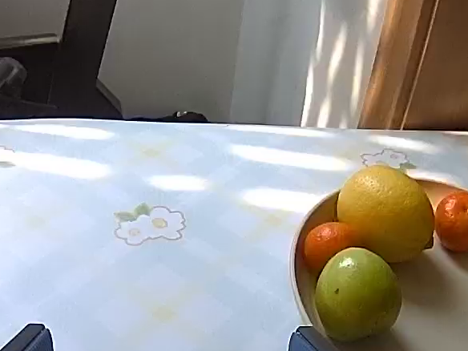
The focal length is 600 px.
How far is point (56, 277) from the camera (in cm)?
34.1
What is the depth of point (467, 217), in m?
0.35
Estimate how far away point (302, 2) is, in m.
0.77
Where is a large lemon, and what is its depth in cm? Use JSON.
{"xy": [385, 204], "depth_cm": 32.9}
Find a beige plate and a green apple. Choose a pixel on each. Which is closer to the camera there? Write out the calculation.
Beige plate: at (457, 327), depth ~ 31.9 cm
Green apple: at (359, 295), depth ~ 28.7 cm
Depths: 28.7 < 31.9
Closer to the camera: green apple
